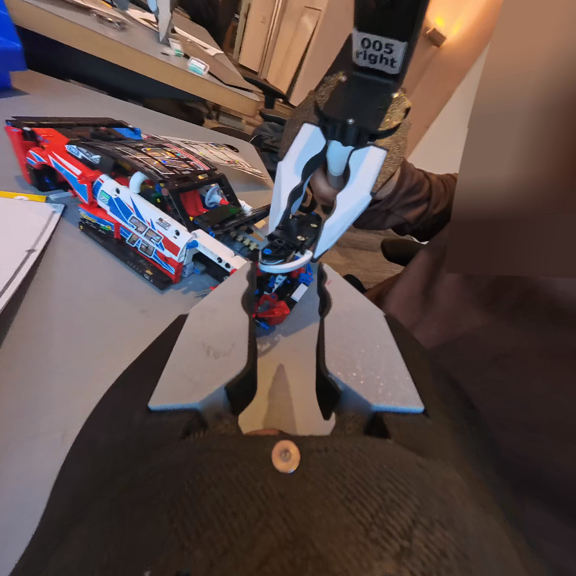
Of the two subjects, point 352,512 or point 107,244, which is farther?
point 107,244

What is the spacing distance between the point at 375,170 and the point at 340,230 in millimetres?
53

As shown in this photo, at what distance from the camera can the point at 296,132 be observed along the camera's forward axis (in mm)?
194

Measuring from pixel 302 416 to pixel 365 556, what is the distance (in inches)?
5.91

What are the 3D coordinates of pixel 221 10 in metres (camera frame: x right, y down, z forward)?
(-0.550, -2.290, 1.991)

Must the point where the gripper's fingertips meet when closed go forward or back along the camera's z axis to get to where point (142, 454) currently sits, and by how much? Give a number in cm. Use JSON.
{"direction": "back", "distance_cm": 9.9}

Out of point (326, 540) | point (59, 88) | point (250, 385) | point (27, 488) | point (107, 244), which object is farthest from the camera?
point (59, 88)

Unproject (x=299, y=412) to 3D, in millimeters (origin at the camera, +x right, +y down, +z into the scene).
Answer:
(8, 93, 180)

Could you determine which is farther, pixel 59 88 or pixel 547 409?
pixel 59 88

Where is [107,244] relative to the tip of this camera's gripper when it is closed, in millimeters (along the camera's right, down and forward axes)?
(-153, -22, 52)

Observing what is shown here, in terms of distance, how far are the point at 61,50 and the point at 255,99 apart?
320 millimetres

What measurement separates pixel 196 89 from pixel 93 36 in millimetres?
154

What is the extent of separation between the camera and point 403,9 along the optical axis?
14.3cm

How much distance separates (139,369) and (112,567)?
0.04 m

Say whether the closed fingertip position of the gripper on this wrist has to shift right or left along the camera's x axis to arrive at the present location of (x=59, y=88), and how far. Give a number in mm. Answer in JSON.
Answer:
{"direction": "left", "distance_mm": 355}

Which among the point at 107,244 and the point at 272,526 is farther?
the point at 107,244

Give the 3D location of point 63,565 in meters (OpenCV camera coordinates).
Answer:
(-0.035, 0.043, 0.038)

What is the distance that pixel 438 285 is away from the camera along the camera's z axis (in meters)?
0.23

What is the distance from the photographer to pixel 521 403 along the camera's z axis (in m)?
0.16

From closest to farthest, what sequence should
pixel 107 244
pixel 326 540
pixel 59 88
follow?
pixel 326 540 < pixel 107 244 < pixel 59 88

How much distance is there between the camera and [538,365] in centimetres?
15.7

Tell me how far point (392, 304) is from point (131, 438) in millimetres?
253

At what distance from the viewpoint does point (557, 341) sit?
15.5cm

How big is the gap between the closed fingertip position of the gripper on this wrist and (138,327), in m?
0.12

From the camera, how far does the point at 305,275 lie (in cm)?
24.9

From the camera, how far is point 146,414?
0.201 ft

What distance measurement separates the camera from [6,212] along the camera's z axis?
19.6 cm
